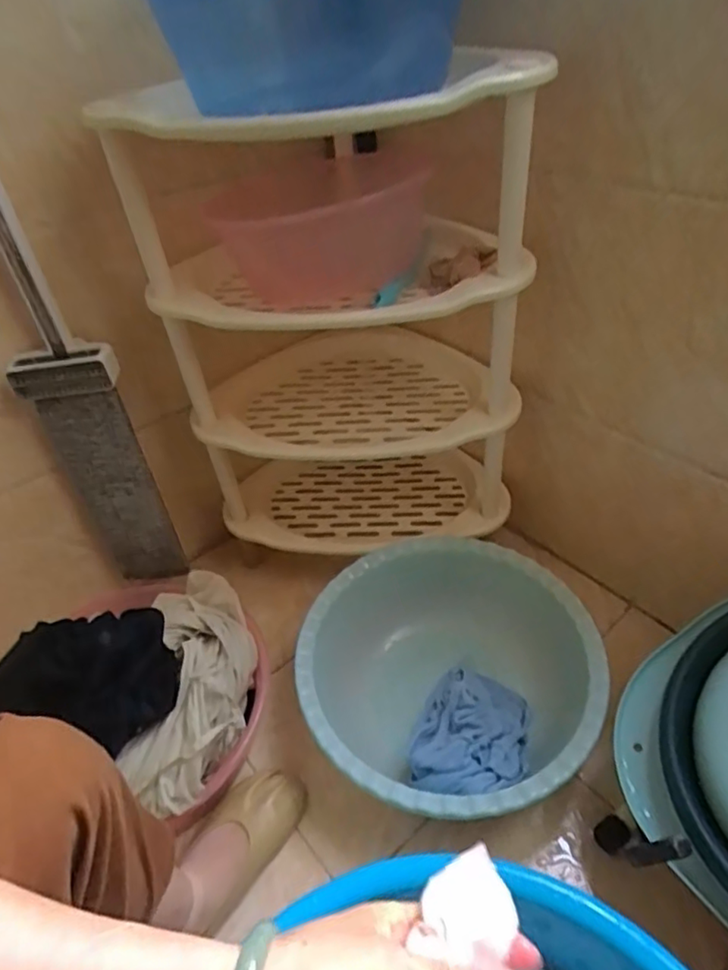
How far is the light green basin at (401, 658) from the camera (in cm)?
79.2
